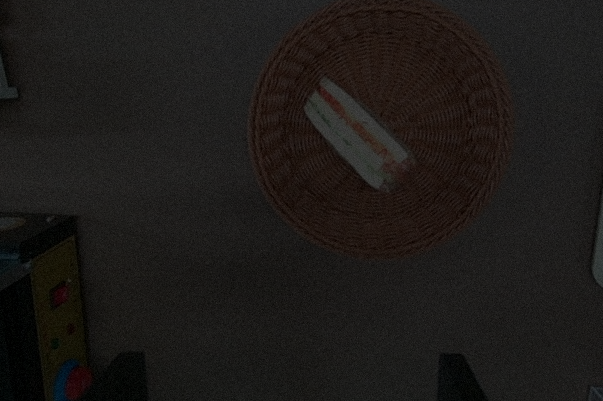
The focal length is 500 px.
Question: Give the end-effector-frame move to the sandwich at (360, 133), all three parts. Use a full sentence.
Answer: The fingertips will meet the sandwich at (360, 133) after a gripper-frame move of 0.043 m right, 0.064 m up and 0.359 m forward.

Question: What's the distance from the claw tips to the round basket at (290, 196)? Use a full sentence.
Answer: The round basket at (290, 196) lies roughly 0.432 m from the fingertips.

